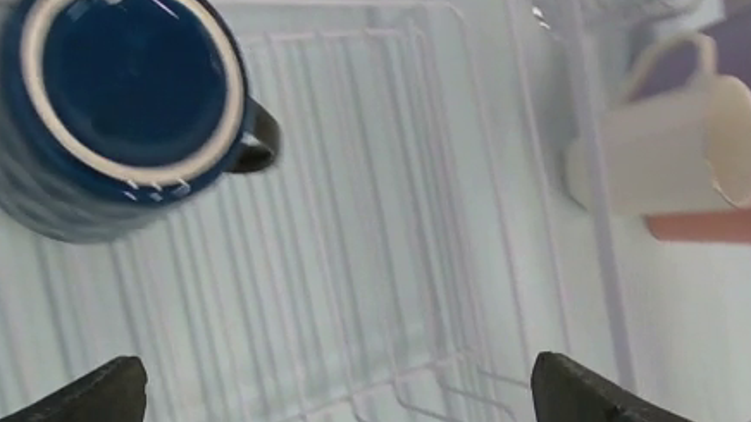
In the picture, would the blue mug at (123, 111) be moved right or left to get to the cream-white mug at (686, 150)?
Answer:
right
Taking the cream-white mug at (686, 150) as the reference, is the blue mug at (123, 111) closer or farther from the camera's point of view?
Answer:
closer
